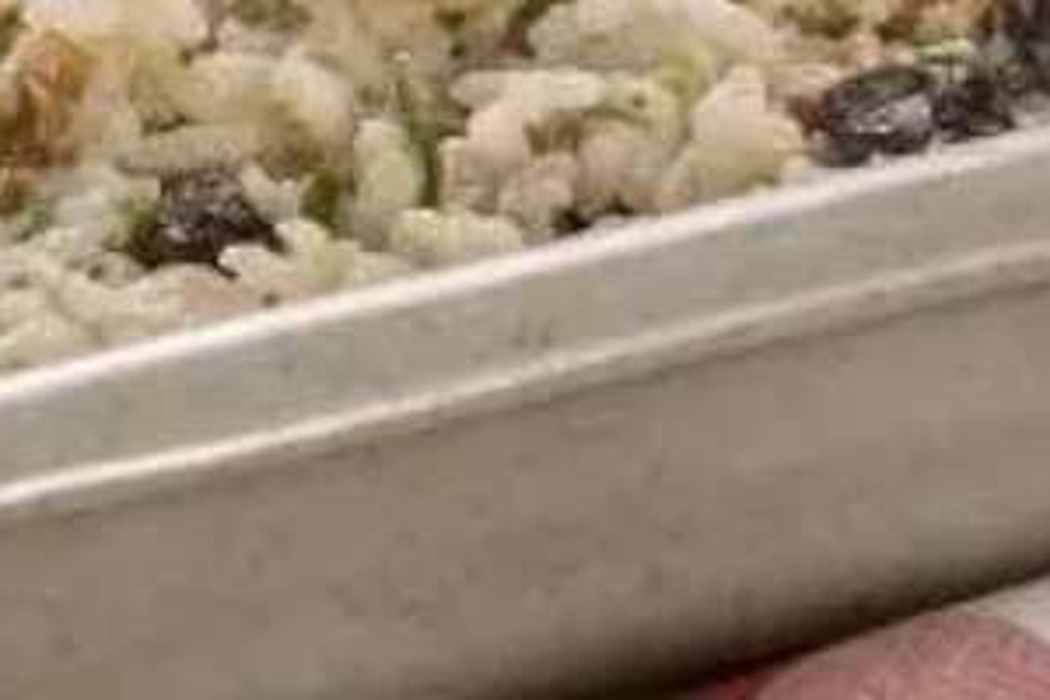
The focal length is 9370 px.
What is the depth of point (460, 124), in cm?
66.8
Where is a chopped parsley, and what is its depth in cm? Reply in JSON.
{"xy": [418, 134], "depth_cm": 66.5}
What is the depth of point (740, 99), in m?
0.662
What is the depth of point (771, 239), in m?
0.632
